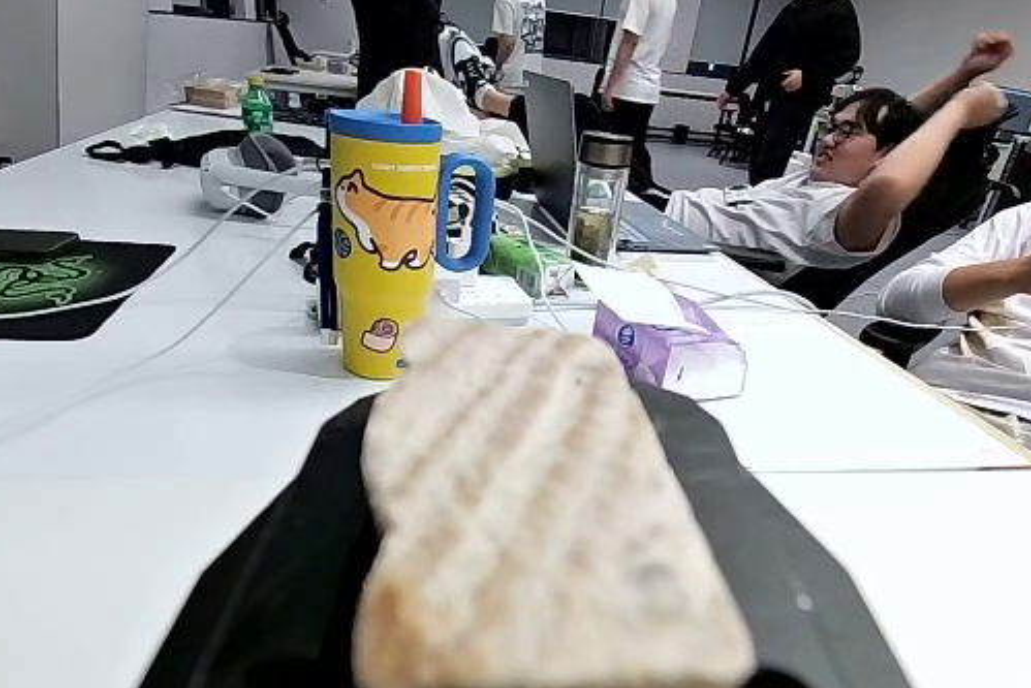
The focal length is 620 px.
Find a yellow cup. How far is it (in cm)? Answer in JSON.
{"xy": [391, 174], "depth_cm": 45.5}
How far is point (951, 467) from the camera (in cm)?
49.7
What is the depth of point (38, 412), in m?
0.437
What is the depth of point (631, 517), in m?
0.065
